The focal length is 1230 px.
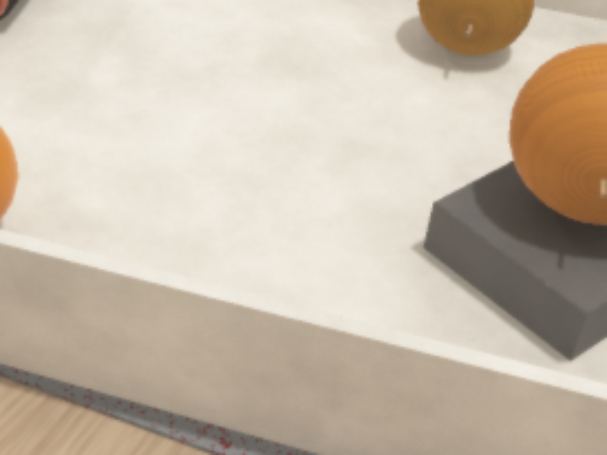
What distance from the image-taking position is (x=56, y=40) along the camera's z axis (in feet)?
2.369

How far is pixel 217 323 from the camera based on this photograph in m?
0.484

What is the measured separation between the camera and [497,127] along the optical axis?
704mm

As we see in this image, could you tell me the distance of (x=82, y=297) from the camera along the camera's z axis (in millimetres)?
492

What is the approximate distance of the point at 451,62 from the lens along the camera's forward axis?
74.8cm
